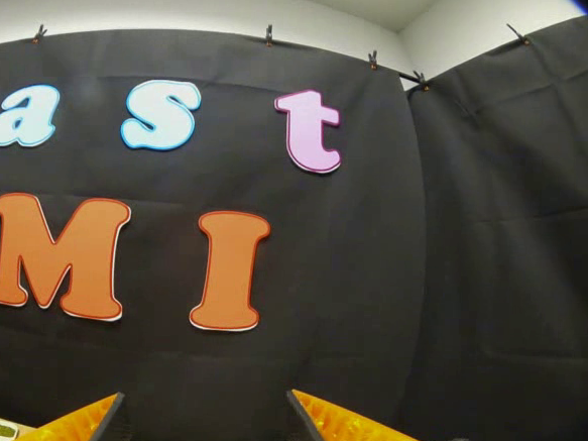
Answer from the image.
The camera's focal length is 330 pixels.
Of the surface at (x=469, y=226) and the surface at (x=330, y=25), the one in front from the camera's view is the surface at (x=469, y=226).
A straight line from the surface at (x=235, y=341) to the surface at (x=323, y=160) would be 553 mm long.
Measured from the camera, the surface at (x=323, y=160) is 844 mm away.
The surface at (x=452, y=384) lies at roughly 684 mm from the camera.
